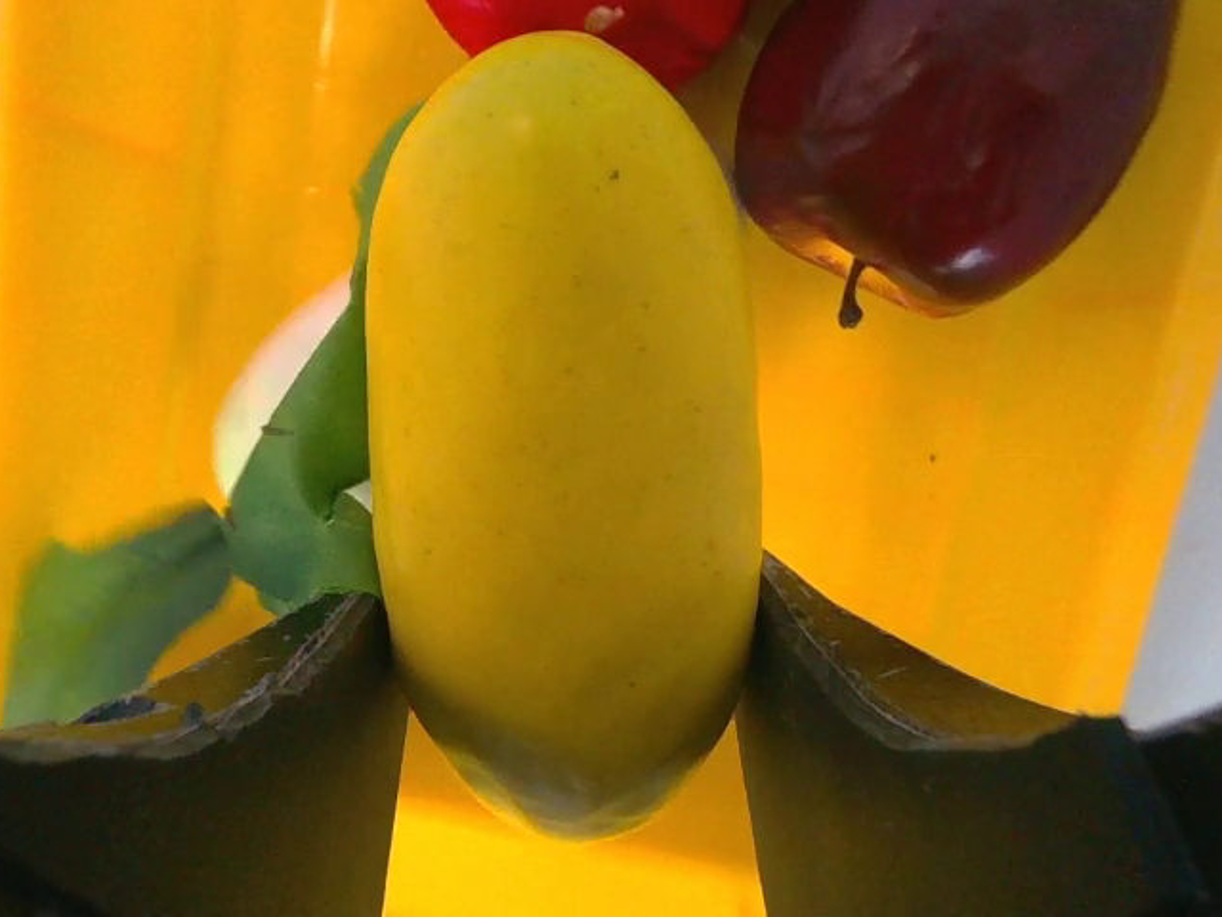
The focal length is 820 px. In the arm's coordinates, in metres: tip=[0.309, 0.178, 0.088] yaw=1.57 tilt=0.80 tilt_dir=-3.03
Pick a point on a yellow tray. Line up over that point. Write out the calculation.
Yellow tray: pixel (982, 438)
Where the gripper would land: (572, 556)
Error right in the picture ≈ 0.095 m
Error up in the picture ≈ 0.018 m
Picture right, in the arm's axes = (cos(yaw), sin(yaw)) = (cos(1.57), sin(1.57)) = (0.001, 1.000)
Picture up, in the arm's axes = (-sin(yaw), cos(yaw)) = (-1.000, 0.001)
Move = error right × picture right + error up × picture up = 0.095 × (0.001, 1.000) + 0.018 × (-1.000, 0.001) = (-0.018, 0.095) m
Target = tip + move = (0.309, 0.178) + (-0.018, 0.095) = (0.291, 0.273) m
Length of the move = √((-0.018)² + 0.095²) = 0.097 m
Already lined up (within 0.02 m)? 0.097 ≥ 0.02, so no
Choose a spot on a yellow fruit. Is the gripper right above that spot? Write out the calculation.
Yellow fruit: pixel (566, 444)
Where the gripper would land: (572, 556)
Error right in the picture ≈ 0.007 m
Error up in the picture ≈ 0.025 m
Picture right, in the arm's axes = (cos(yaw), sin(yaw)) = (cos(1.57), sin(1.57)) = (0.001, 1.000)
Picture up, in the arm's axes = (-sin(yaw), cos(yaw)) = (-1.000, 0.001)
Move = error right × picture right + error up × picture up = 0.007 × (0.001, 1.000) + 0.025 × (-1.000, 0.001) = (-0.025, 0.007) m
Target = tip + move = (0.309, 0.178) + (-0.025, 0.007) = (0.284, 0.185) m
Length of the move = √((-0.025)² + 0.007²) = 0.026 m
Lined up (within 0.02 m)? 0.026 ≥ 0.02, so no
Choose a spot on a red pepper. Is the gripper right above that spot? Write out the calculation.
Red pepper: pixel (661, 39)
Where the gripper would land: (572, 556)
Error right in the picture ≈ 0.015 m
Error up in the picture ≈ 0.106 m
Picture right, in the arm's axes = (cos(yaw), sin(yaw)) = (cos(1.57), sin(1.57)) = (0.001, 1.000)
Picture up, in the arm's axes = (-sin(yaw), cos(yaw)) = (-1.000, 0.001)
Move = error right × picture right + error up × picture up = 0.015 × (0.001, 1.000) + 0.106 × (-1.000, 0.001) = (-0.106, 0.015) m
Target = tip + move = (0.309, 0.178) + (-0.106, 0.015) = (0.203, 0.193) m
Length of the move = √((-0.106)² + 0.015²) = 0.107 m
Lined up (within 0.02 m)? 0.107 ≥ 0.02, so no
